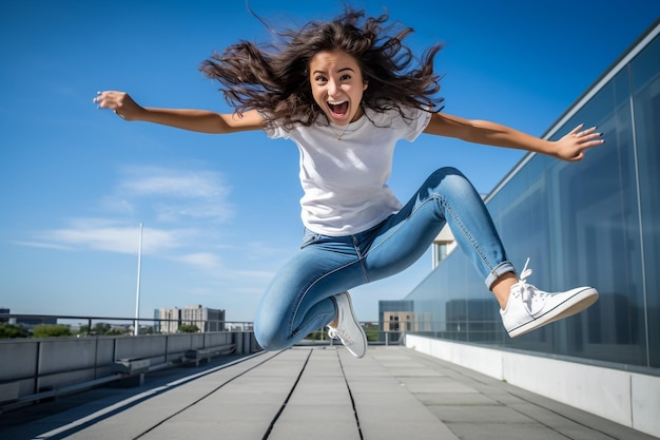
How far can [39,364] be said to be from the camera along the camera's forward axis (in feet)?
26.5

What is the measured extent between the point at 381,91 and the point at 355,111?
0.71 ft

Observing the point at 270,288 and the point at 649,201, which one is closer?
the point at 270,288

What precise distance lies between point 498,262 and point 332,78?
115 centimetres

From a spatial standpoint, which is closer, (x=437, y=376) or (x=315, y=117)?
(x=315, y=117)

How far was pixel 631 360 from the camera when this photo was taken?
5.93 meters

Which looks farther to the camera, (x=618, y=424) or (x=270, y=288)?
(x=618, y=424)

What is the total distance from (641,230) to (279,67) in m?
3.84

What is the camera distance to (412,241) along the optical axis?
3078 millimetres

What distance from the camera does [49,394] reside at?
793 cm

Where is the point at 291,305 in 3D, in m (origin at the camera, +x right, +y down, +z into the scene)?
(-0.19, 0.42, 3.25)

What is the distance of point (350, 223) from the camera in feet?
11.0

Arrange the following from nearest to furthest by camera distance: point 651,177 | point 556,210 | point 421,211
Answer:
point 421,211 < point 651,177 < point 556,210

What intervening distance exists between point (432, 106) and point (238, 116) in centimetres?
98

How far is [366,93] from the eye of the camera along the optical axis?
337cm

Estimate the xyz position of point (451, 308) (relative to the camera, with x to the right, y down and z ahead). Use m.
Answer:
(2.91, 2.11, 15.66)

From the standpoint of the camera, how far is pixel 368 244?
129 inches

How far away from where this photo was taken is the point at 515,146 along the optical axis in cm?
319

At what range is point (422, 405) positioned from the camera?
791 cm

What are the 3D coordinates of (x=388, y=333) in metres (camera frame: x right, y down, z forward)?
(2.59, 5.04, 29.03)

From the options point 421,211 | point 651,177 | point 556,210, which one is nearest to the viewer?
point 421,211

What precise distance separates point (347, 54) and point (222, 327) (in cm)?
1825

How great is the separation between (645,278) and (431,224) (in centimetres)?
354
